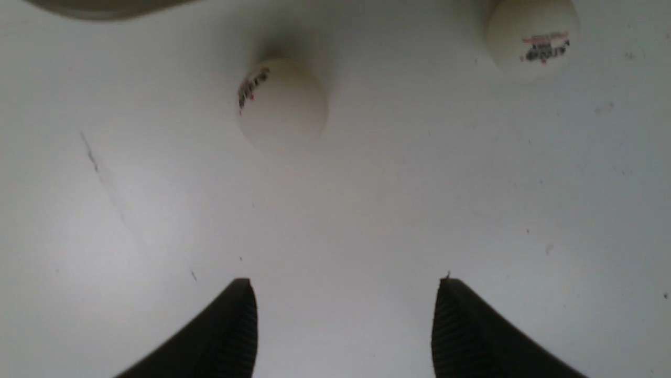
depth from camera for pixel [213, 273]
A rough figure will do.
9 inches.

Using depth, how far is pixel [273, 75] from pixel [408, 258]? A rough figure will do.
5 inches.

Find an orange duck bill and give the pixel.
No orange duck bill in view.

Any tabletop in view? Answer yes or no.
Yes.

